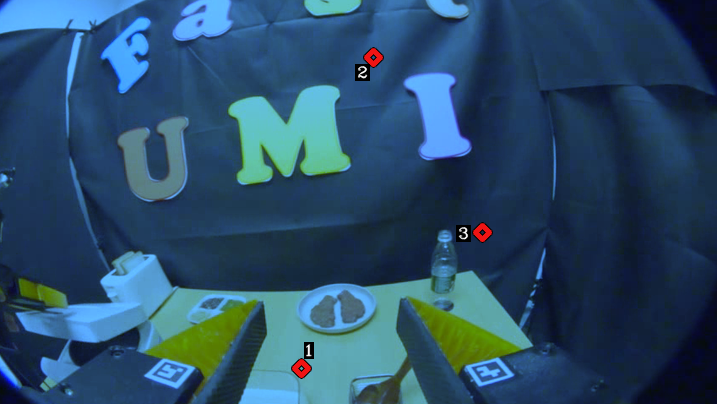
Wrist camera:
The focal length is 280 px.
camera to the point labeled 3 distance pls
86.0 cm

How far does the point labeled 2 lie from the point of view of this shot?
74.7 cm

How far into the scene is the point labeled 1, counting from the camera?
44.6 cm

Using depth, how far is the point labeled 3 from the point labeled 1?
72.9 cm

